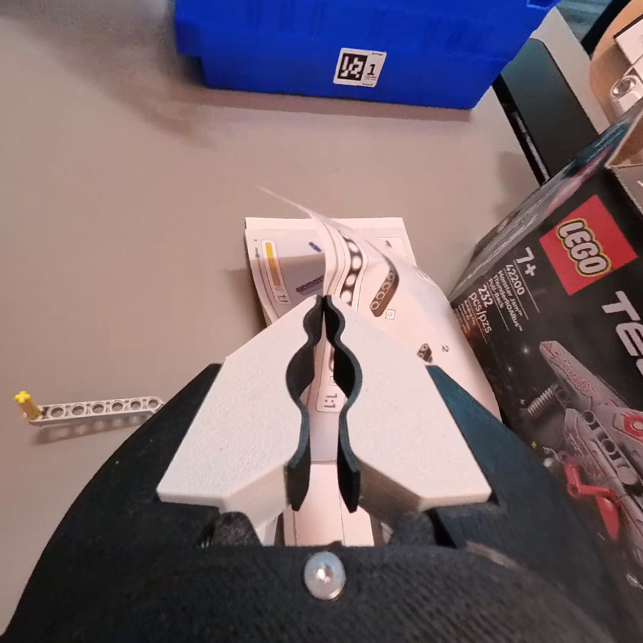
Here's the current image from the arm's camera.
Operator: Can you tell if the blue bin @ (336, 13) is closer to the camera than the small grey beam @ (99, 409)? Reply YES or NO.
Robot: NO
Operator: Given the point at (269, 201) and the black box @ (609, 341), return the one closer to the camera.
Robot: the black box @ (609, 341)
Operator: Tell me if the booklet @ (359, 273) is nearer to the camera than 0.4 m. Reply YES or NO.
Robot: YES
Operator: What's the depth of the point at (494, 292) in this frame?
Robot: ~195 mm
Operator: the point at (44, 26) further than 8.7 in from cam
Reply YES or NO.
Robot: YES
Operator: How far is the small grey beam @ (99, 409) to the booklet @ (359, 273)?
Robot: ~146 mm
